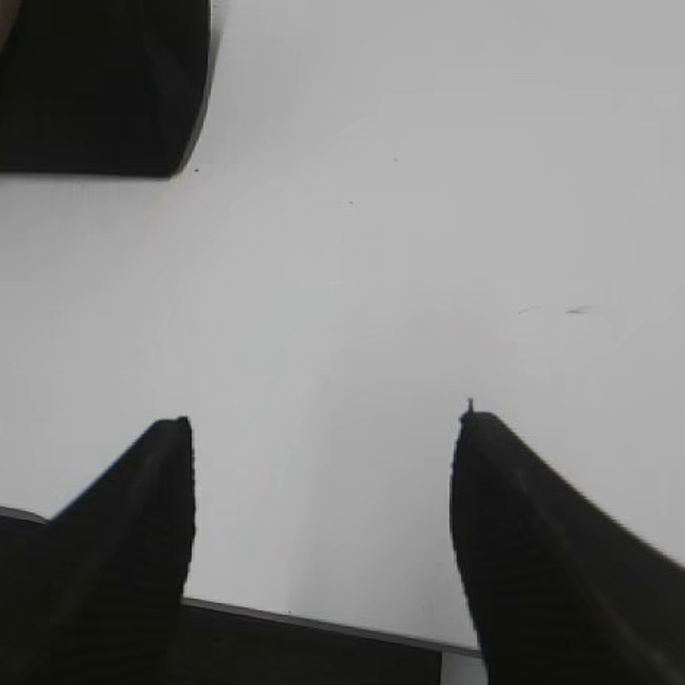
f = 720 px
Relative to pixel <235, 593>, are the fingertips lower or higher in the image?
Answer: Higher
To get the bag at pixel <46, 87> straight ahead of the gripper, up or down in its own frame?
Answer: Up
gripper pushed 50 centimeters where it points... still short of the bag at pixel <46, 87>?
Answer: No
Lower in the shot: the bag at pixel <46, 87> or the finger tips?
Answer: The finger tips
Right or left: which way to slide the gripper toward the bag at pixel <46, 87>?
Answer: Left
